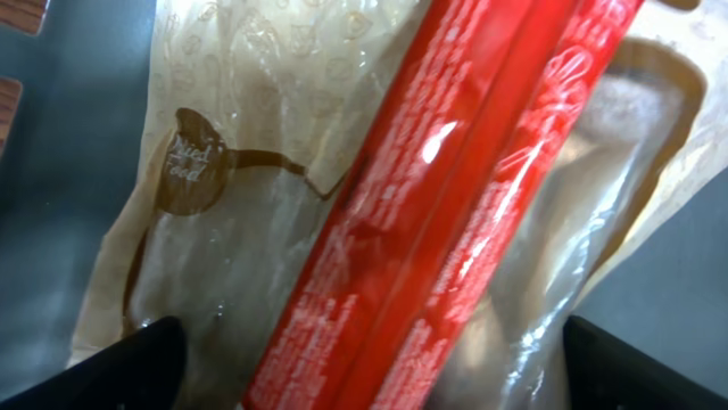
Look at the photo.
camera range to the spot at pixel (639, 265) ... 9.6 cm.
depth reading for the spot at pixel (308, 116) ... 8.6 cm.
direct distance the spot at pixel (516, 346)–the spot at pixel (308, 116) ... 7.3 cm.
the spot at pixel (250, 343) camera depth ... 8.7 cm.
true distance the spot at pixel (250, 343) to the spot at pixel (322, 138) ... 5.1 cm.
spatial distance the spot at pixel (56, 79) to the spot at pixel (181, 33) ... 3.2 cm.
